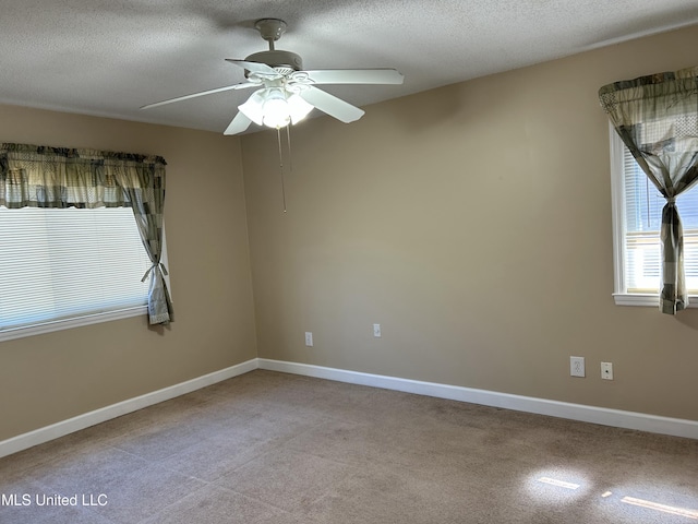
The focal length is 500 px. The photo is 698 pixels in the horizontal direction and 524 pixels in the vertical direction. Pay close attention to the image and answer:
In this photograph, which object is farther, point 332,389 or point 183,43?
point 332,389

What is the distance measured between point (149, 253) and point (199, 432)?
1.51 meters

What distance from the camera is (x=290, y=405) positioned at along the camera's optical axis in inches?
152

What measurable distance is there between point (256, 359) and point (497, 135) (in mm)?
3110

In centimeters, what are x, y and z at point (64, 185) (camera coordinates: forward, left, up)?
(357, 203, 55)

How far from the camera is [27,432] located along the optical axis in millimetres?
3385

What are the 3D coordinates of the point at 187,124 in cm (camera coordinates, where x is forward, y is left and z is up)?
(432, 140, 119)

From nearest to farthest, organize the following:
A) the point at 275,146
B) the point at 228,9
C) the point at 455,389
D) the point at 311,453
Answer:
1. the point at 228,9
2. the point at 311,453
3. the point at 455,389
4. the point at 275,146

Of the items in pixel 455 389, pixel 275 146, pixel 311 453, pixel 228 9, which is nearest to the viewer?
pixel 228 9

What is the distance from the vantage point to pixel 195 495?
8.61ft

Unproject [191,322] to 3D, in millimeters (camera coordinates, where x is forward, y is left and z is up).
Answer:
(4445, 1404, -539)

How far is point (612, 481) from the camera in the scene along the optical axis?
250cm

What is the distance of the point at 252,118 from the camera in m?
2.55

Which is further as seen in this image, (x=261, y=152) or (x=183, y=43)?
(x=261, y=152)

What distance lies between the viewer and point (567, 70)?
3.12 metres

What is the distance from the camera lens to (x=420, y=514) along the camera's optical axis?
2.32m

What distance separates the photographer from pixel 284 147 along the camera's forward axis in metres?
4.54

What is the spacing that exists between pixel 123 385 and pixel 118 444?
2.30 ft

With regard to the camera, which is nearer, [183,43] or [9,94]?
[183,43]

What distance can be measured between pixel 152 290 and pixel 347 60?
2416 mm

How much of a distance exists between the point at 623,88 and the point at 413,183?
1.49m

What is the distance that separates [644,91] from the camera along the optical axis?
9.20ft

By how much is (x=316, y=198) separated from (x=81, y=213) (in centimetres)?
185
